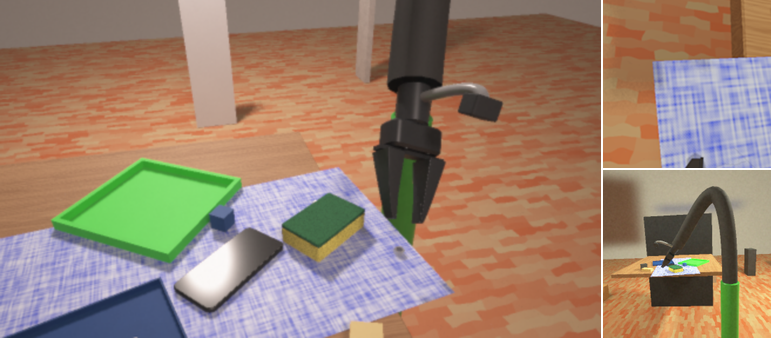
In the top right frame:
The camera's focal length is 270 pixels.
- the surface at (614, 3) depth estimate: 936 millimetres
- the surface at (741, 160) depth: 207 millimetres
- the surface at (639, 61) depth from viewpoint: 916 millimetres
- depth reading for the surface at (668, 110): 201 millimetres
